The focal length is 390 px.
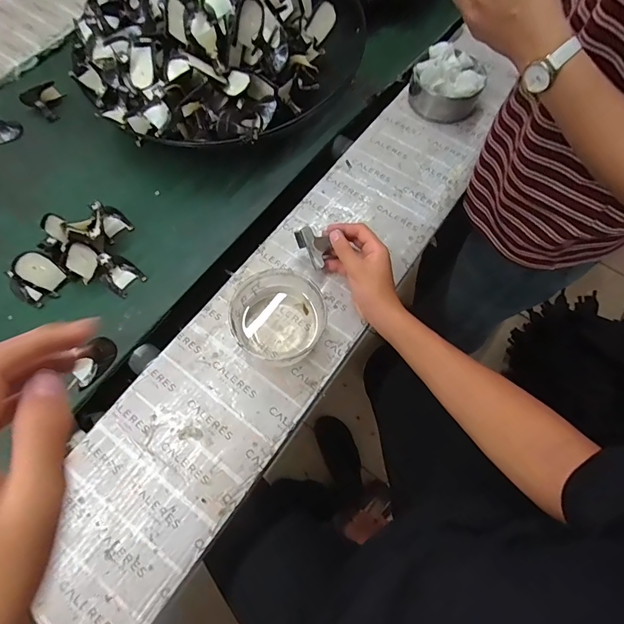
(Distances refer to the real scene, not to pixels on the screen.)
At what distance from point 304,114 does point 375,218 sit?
0.700 ft

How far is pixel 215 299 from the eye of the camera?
55.1 centimetres

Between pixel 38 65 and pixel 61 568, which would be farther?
pixel 38 65

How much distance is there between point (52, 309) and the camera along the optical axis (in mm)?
555

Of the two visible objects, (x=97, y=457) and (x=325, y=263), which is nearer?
(x=97, y=457)

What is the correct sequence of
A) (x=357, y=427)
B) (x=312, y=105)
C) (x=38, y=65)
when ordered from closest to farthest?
(x=312, y=105) < (x=38, y=65) < (x=357, y=427)

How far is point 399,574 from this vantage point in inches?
13.57

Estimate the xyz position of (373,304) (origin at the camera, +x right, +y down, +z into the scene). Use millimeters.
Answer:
(79, -10, 502)

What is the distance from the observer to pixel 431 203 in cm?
62.2

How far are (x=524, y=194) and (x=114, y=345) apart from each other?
592 mm

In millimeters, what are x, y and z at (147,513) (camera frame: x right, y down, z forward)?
(-187, 230, 447)

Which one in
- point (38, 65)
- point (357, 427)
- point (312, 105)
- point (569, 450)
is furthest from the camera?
point (357, 427)

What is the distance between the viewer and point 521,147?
49.9 cm

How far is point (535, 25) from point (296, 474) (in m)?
1.240

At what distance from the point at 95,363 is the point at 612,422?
147.3cm

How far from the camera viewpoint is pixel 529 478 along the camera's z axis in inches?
14.74

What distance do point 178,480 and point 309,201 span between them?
17.11 inches

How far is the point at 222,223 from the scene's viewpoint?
2.091 ft

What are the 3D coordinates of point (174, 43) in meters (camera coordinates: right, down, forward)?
(-0.205, -0.399, 0.583)

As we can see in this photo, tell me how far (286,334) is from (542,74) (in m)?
0.392

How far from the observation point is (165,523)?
17.50 inches

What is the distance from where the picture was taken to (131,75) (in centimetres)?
60.1
